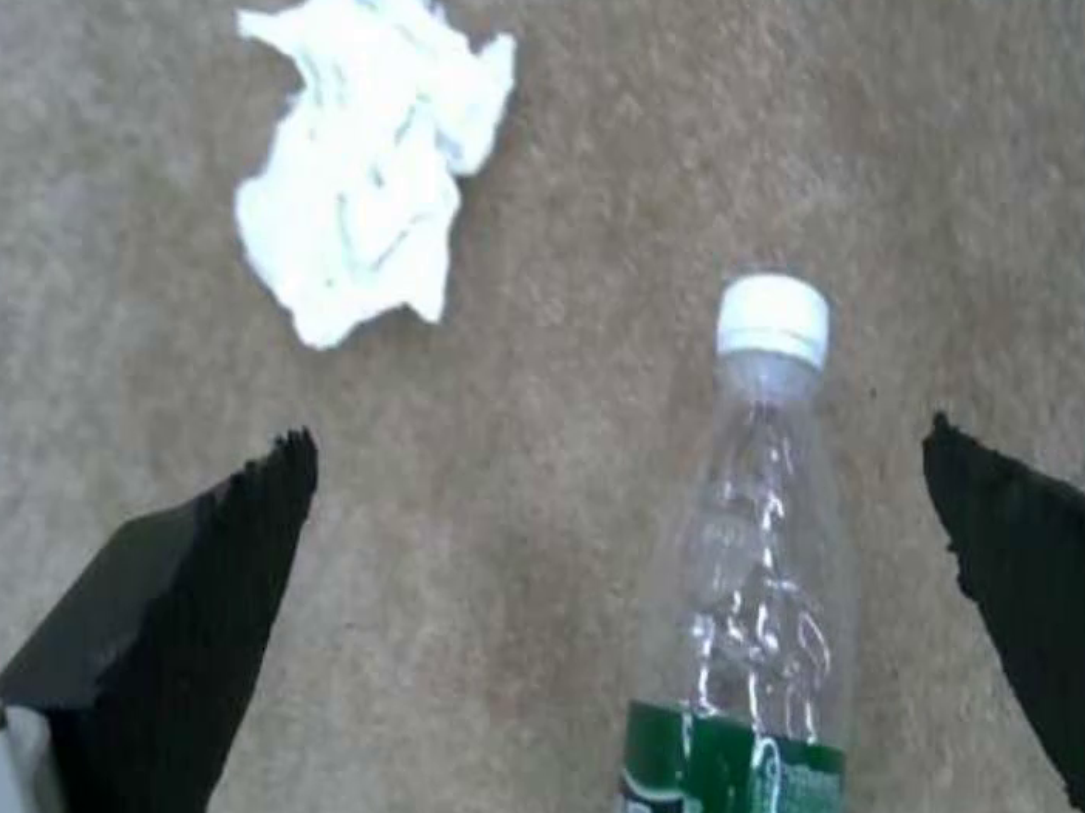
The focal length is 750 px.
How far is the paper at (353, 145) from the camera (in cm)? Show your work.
True size ≈ 8.3 cm
Edges: (269, 144), (493, 147)
Size in the image = sqrt((493 - 269)^2 + (147 - 144)^2) = 224 px
Distance from the camera = focal length * true size / size in the image = 750 * 8.3 / 224 = 27.8 cm
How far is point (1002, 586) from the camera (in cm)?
10.5
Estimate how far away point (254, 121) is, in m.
0.29
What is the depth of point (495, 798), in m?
0.24
